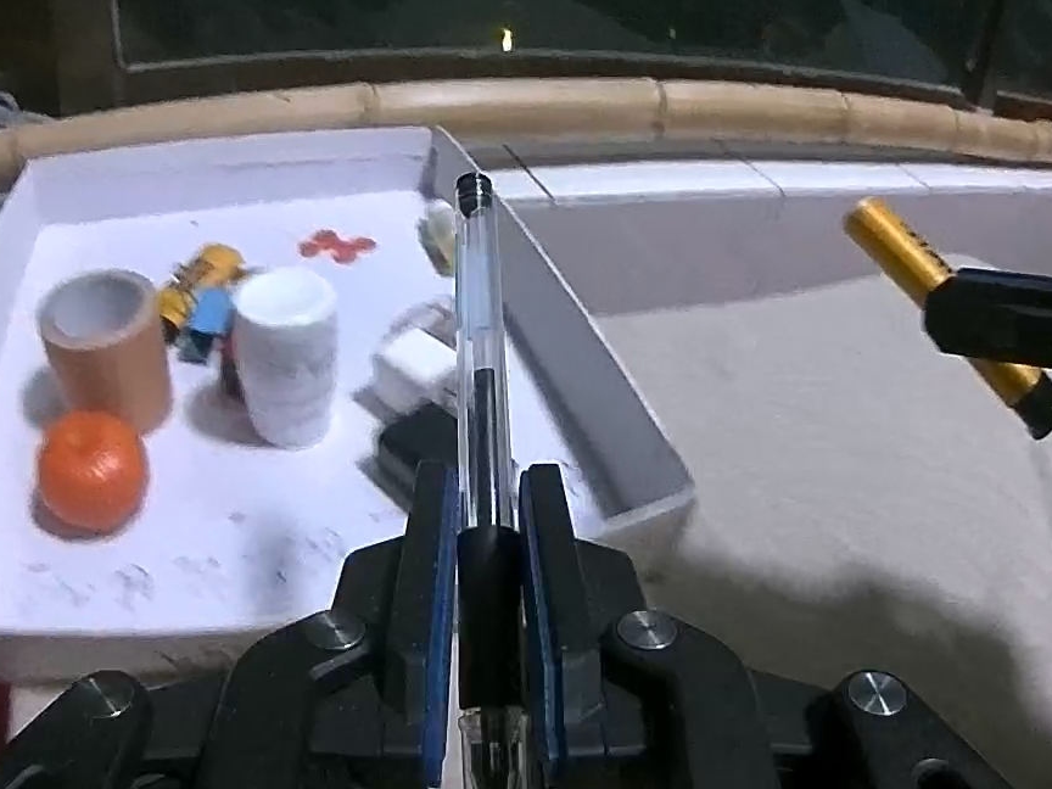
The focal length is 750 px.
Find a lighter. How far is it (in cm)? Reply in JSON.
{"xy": [916, 266], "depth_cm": 16.6}
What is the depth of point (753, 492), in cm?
27.7
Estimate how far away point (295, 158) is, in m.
0.429
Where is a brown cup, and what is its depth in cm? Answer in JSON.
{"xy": [106, 348], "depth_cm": 24.0}
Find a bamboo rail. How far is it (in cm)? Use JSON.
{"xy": [613, 110], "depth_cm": 50.2}
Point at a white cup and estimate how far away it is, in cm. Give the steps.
Location: (286, 353)
Edges: (229, 357), (337, 357)
Apparent span = 337 - 229 = 108 px
True span ≈ 3.8 cm
Distance = focal length × true span / apparent span = 750 × 3.8 / 108 = 26.4 cm
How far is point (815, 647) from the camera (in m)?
0.218
